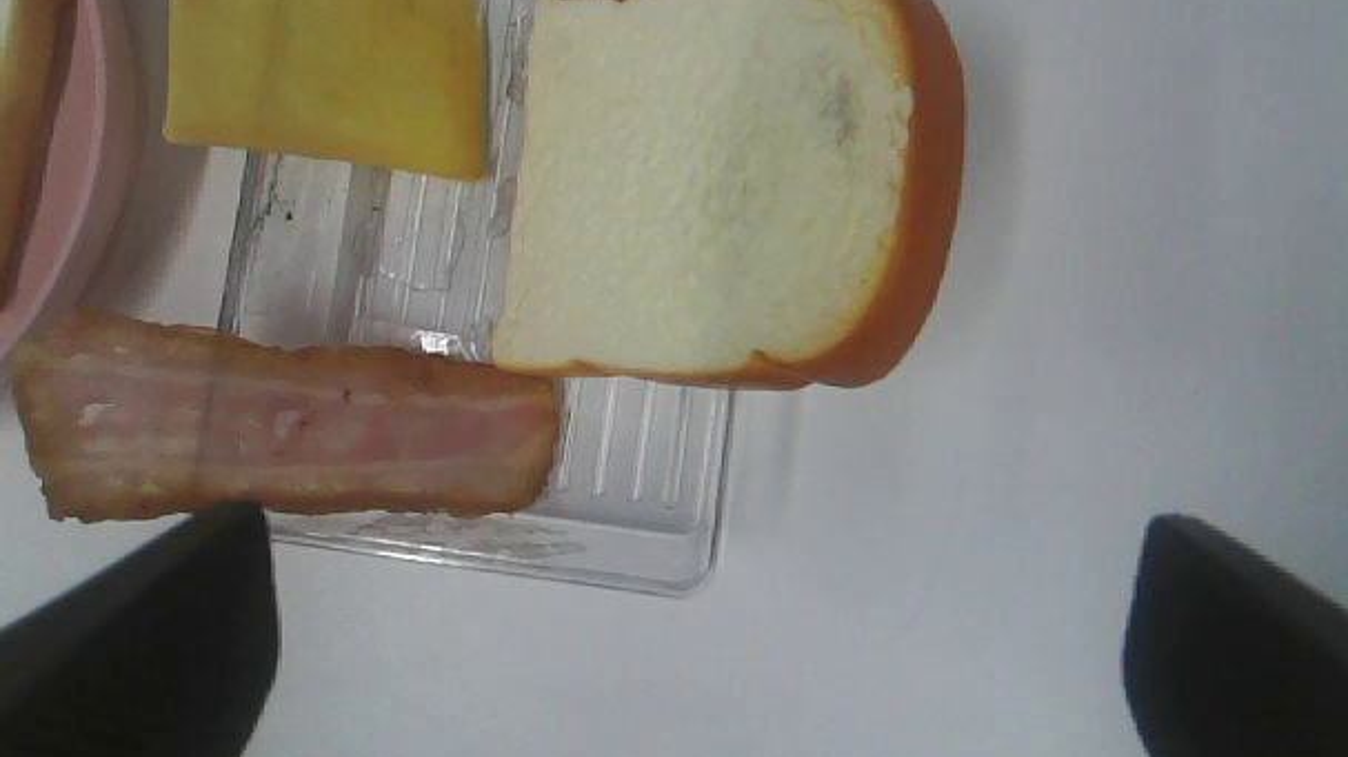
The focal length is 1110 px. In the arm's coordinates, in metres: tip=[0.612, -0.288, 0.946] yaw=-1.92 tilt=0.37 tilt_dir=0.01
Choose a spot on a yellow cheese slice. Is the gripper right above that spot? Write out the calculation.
Yellow cheese slice: pixel (323, 18)
Spot straight below the gripper: (787, 398)
Offset right in the image ≈ -0.124 m
Offset up in the image ≈ 0.103 m
Image right, in the arm's axes = (cos(yaw), sin(yaw)) = (cos(-1.92), sin(-1.92)) = (-0.342, -0.940)
Image up, in the arm's axes = (-sin(yaw), cos(yaw)) = (0.940, -0.342)
Move = offset right · image right + offset up · image up = -0.124 · (-0.342, -0.940) + 0.103 · (0.940, -0.342) = (0.139, 0.081) m
Target = tip + move = (0.612, -0.288) + (0.139, 0.081) = (0.751, -0.207) m
Distance to move = √(0.139² + 0.081²) = 0.161 m
Lined up (within 0.02 m)? 0.161 ≥ 0.02, so no
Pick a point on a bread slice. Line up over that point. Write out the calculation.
Bread slice: pixel (742, 163)
Spot straight below the gripper: (787, 398)
Offset right in the image ≈ -0.009 m
Offset up in the image ≈ 0.063 m
Image right, in the arm's axes = (cos(yaw), sin(yaw)) = (cos(-1.92), sin(-1.92)) = (-0.342, -0.940)
Image up, in the arm's axes = (-sin(yaw), cos(yaw)) = (0.940, -0.342)
Move = offset right · image right + offset up · image up = -0.009 · (-0.342, -0.940) + 0.063 · (0.940, -0.342) = (0.062, -0.013) m
Target = tip + move = (0.612, -0.288) + (0.062, -0.013) = (0.674, -0.301) m
Distance to move = √(0.062² + (-0.013)²) = 0.063 m
Lined up already (within 0.02 m)? 0.063 ≥ 0.02, so no
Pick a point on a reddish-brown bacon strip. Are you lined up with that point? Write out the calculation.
Reddish-brown bacon strip: pixel (149, 420)
Spot straight below the gripper: (787, 398)
Offset right in the image ≈ -0.149 m
Offset up in the image ≈ 0.000 m
Image right, in the arm's axes = (cos(yaw), sin(yaw)) = (cos(-1.92), sin(-1.92)) = (-0.342, -0.940)
Image up, in the arm's axes = (-sin(yaw), cos(yaw)) = (0.940, -0.342)
Move = offset right · image right + offset up · image up = -0.149 · (-0.342, -0.940) + 0.000 · (0.940, -0.342) = (0.051, 0.140) m
Target = tip + move = (0.612, -0.288) + (0.051, 0.140) = (0.663, -0.148) m
Distance to move = √(0.051² + 0.140²) = 0.149 m
Lined up (within 0.02 m)? 0.149 ≥ 0.02, so no
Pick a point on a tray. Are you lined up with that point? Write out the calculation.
Tray: pixel (358, 254)
Spot straight below the gripper: (787, 398)
Offset right in the image ≈ -0.130 m
Offset up in the image ≈ 0.041 m
Image right, in the arm's axes = (cos(yaw), sin(yaw)) = (cos(-1.92), sin(-1.92)) = (-0.342, -0.940)
Image up, in the arm's axes = (-sin(yaw), cos(yaw)) = (0.940, -0.342)
Move = offset right · image right + offset up · image up = -0.130 · (-0.342, -0.940) + 0.041 · (0.940, -0.342) = (0.083, 0.108) m
Target = tip + move = (0.612, -0.288) + (0.083, 0.108) = (0.695, -0.180) m
Distance to move = √(0.083² + 0.108²) = 0.136 m
Lined up (within 0.02 m)? 0.136 ≥ 0.02, so no
